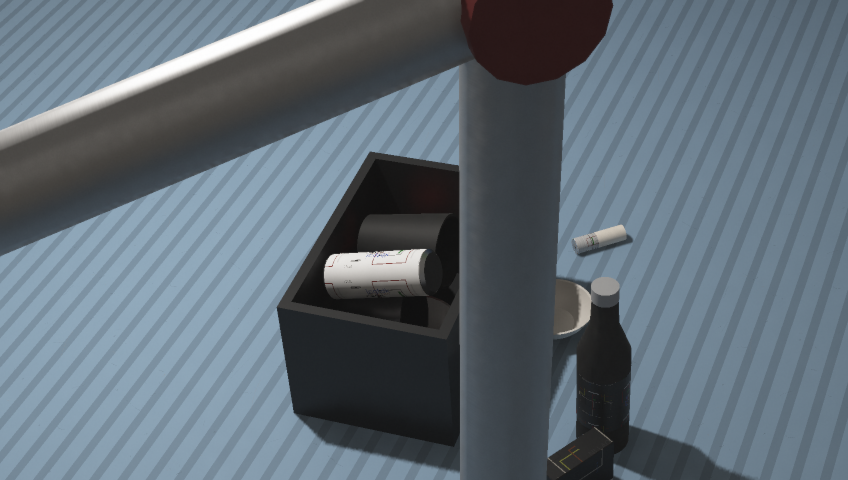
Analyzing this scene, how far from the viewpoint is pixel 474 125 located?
1058 mm

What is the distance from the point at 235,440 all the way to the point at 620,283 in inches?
20.94

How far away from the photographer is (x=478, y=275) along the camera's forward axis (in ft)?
3.73

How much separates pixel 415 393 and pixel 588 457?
211mm

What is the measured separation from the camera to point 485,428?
123.2cm

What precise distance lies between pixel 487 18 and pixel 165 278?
116.6cm

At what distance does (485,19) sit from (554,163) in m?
0.15

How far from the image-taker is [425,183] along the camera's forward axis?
1.94m

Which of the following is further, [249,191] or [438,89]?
[438,89]

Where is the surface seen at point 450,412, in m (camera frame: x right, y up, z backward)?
(0.030, -0.194, -1.754)

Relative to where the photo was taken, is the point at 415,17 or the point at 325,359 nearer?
the point at 415,17

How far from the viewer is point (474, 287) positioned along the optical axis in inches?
45.23

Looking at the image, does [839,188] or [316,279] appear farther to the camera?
[839,188]

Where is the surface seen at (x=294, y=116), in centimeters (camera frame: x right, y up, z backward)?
(-8.2, 7.8, -98.6)

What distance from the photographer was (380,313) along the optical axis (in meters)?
1.80

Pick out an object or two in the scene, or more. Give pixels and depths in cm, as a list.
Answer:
- bottle (604, 368): 167.7 cm
- can (382, 274): 176.6 cm

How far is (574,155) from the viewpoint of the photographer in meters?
2.20

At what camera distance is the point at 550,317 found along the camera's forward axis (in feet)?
3.87
